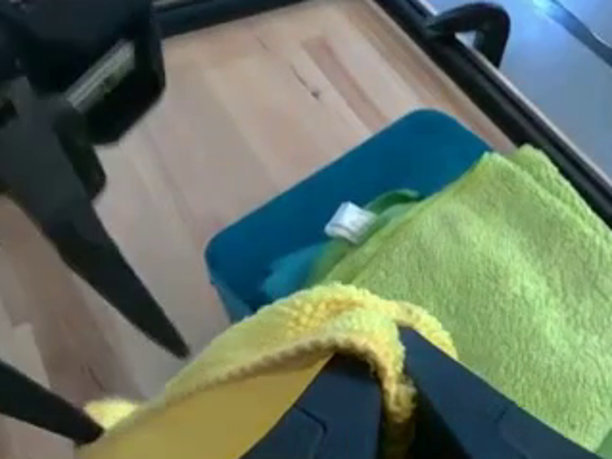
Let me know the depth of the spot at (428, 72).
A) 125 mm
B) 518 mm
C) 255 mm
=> B
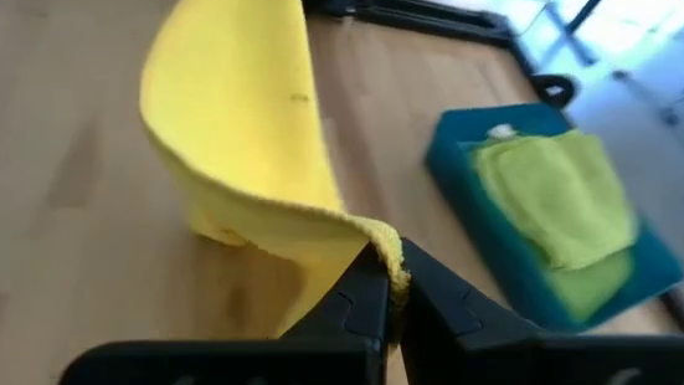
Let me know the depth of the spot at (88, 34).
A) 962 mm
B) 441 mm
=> B
